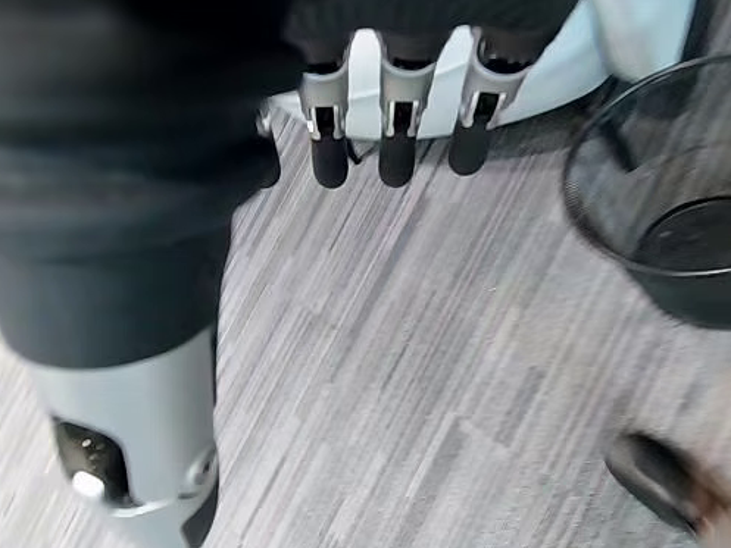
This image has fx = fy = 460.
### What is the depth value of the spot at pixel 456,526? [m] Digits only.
0.644

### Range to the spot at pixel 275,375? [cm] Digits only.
89.8

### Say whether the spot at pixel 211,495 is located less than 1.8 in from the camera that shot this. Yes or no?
no

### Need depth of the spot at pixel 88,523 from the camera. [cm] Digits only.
106.0

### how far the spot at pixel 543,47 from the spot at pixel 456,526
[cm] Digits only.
66.5

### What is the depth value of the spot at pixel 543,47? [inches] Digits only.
4.3

